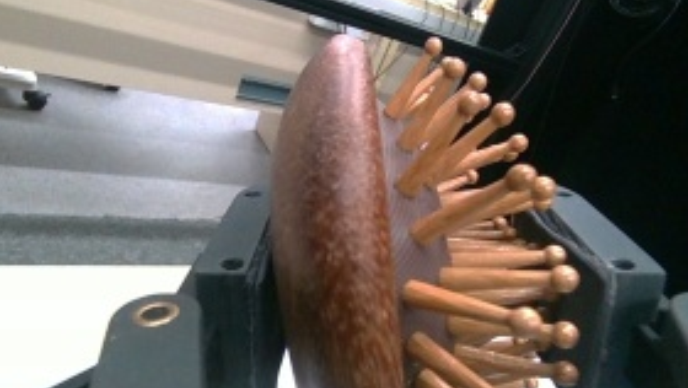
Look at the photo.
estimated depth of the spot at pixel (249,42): 130.9 cm
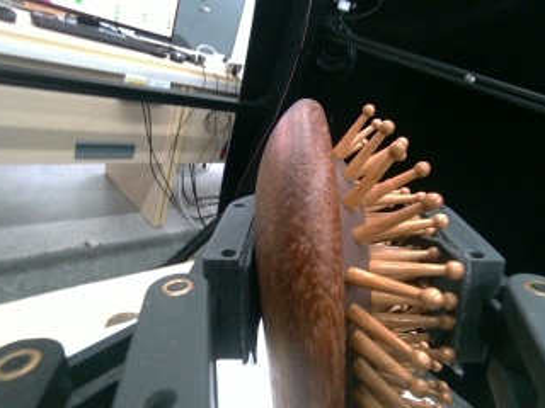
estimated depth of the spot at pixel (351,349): 8.1 cm
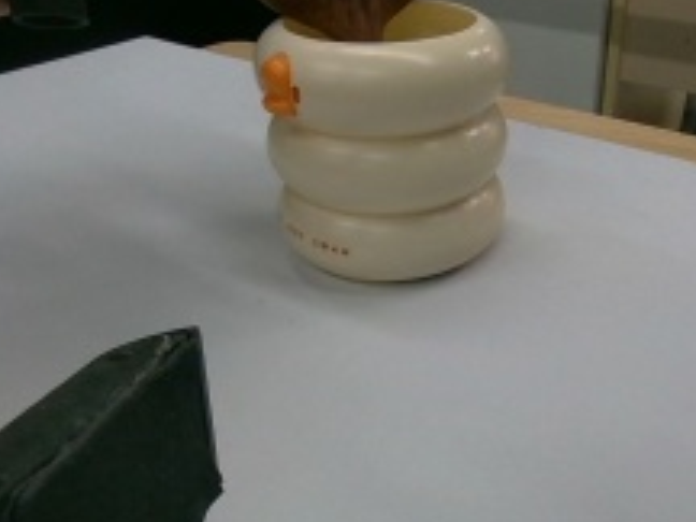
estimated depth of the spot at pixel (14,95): 56.1 cm
